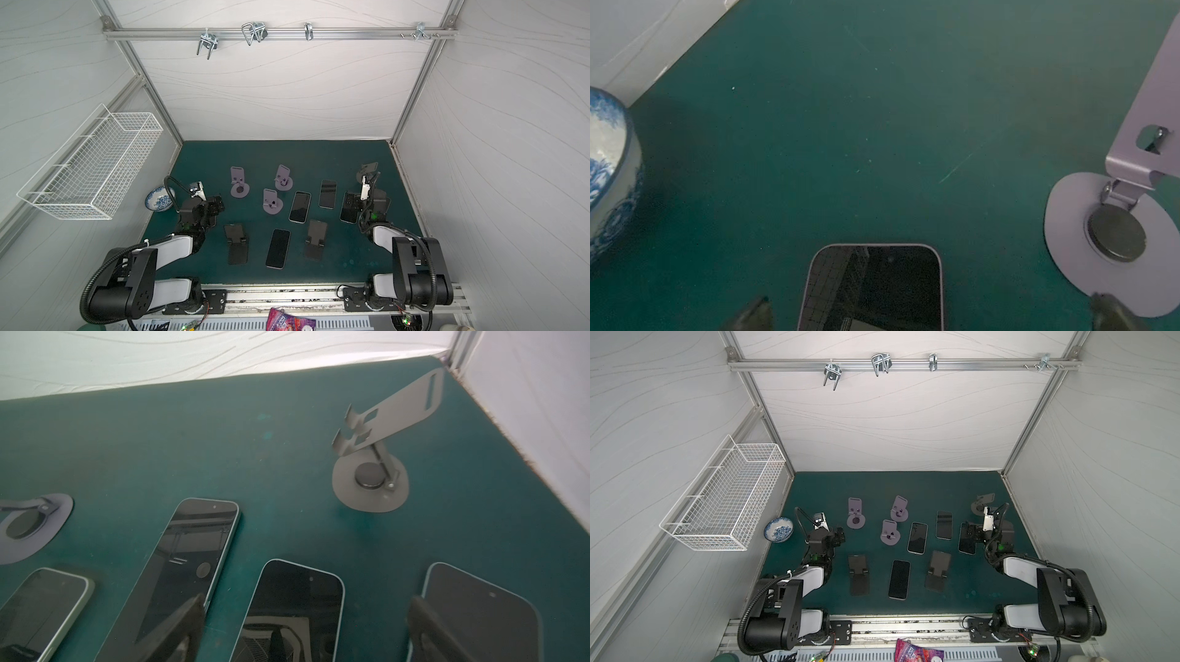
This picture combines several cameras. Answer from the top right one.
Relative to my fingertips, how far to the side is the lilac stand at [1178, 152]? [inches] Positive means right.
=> +4.6
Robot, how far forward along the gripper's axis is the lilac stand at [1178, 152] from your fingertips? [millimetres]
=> 74
